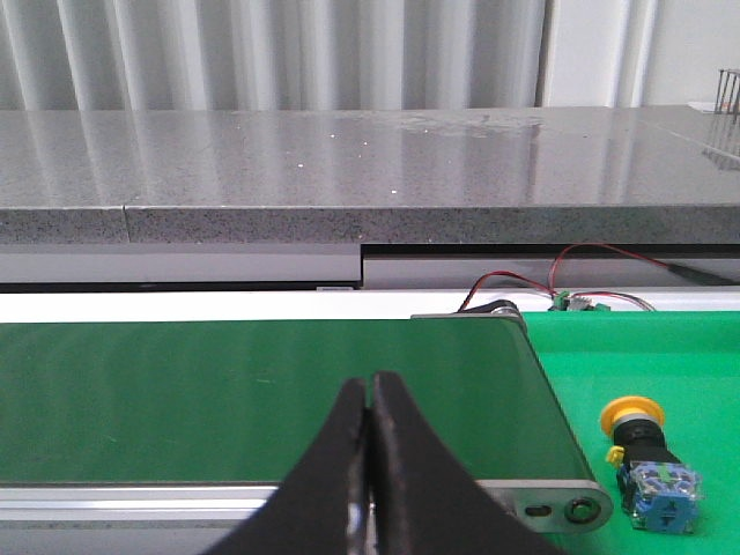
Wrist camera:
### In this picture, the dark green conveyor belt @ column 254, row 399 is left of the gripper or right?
left

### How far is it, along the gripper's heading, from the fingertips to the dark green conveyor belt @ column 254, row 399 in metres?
0.173

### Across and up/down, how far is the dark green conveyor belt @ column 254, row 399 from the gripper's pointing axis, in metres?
left: 0.066, down: 0.111

